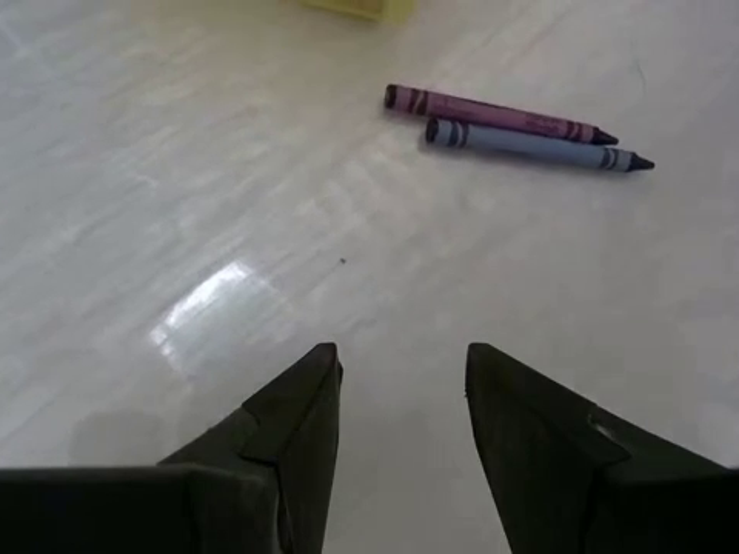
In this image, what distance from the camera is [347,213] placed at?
0.545 feet

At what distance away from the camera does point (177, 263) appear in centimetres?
14.9

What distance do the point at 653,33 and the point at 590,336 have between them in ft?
0.463

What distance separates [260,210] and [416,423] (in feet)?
0.274

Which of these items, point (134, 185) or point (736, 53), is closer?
point (134, 185)

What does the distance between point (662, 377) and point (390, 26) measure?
0.163 m

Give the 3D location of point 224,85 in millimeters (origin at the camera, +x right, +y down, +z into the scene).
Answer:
(-49, -64, 166)

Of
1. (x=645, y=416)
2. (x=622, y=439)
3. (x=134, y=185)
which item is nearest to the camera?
(x=622, y=439)

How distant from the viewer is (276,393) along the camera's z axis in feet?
0.263

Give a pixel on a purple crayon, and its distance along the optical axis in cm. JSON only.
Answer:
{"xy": [499, 111], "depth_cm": 18.1}

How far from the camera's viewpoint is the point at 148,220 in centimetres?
15.0

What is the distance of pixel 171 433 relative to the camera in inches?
5.44

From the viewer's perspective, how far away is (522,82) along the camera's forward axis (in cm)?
19.6

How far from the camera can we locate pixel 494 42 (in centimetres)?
19.7

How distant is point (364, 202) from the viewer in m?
0.168

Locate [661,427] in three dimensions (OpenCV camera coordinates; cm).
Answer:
(10.2, 5.3, 17.6)

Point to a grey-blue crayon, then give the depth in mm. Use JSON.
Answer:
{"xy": [538, 146], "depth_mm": 183}

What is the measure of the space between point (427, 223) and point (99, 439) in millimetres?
119

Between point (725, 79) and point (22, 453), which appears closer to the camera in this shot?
point (22, 453)
